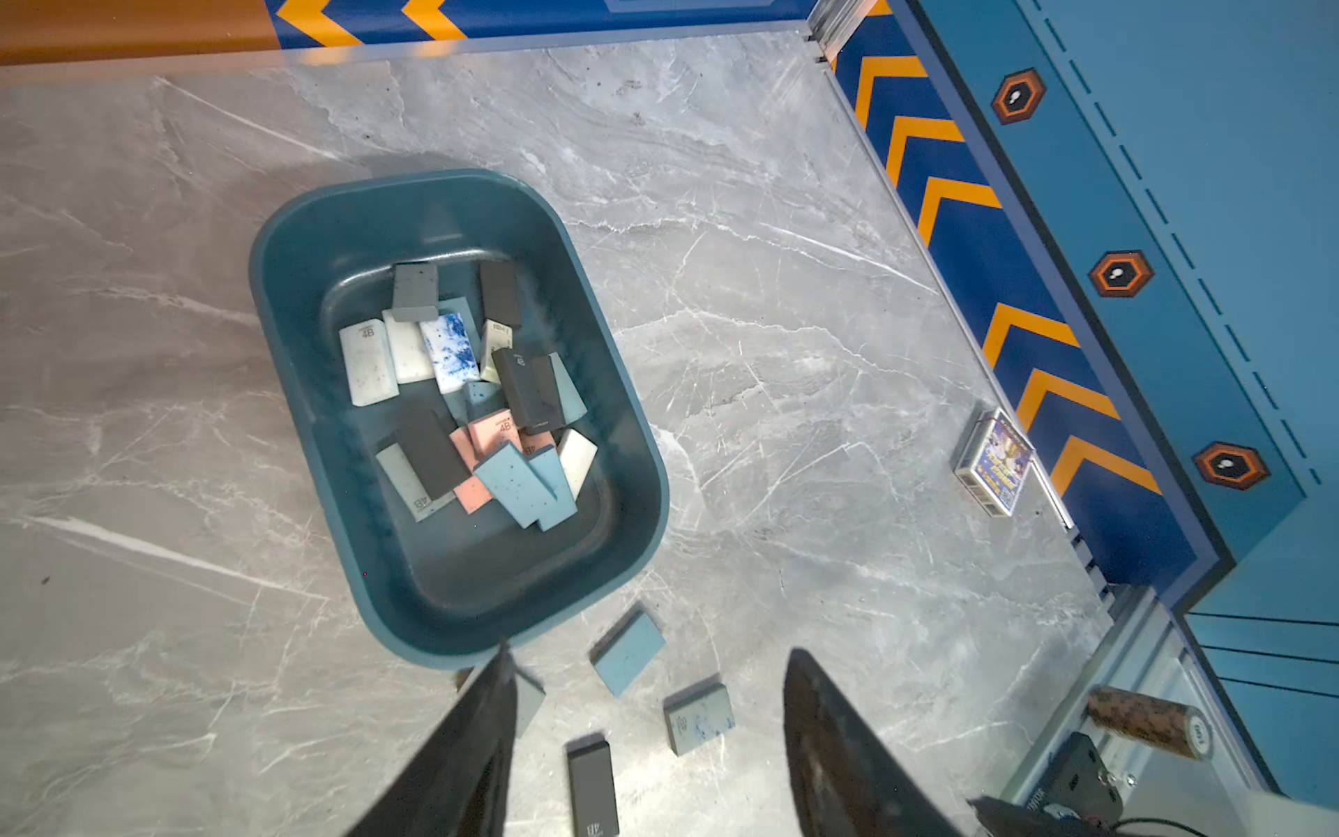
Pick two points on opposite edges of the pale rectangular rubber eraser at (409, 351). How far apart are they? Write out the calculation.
Actual span ≈ 3.7 cm
Endpoints: (402, 321), (416, 381)
Span in the image = √((416 - 402)² + (381 - 321)²) = 62 px
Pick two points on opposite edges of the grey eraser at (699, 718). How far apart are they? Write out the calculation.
Actual span ≈ 4.4 cm
Endpoints: (670, 733), (730, 704)
Span in the image = √((730 - 670)² + (733 - 704)²) = 67 px
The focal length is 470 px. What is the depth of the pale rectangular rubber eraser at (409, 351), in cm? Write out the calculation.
Distance from the camera = focal length × actual span / span in the image = 470 × 3.7 / 62 = 28.0 cm
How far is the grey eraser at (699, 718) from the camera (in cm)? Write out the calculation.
Distance from the camera = focal length × actual span / span in the image = 470 × 4.4 / 67 = 30.9 cm
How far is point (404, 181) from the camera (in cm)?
26.4
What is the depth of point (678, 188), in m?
0.423
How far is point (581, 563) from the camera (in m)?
0.302
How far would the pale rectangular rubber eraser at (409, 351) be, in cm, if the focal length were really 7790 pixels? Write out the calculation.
Distance from the camera = focal length × actual span / span in the image = 7790 × 3.7 / 62 = 464.9 cm
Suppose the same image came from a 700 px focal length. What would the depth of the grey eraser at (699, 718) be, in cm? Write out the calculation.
Distance from the camera = focal length × actual span / span in the image = 700 × 4.4 / 67 = 46.0 cm
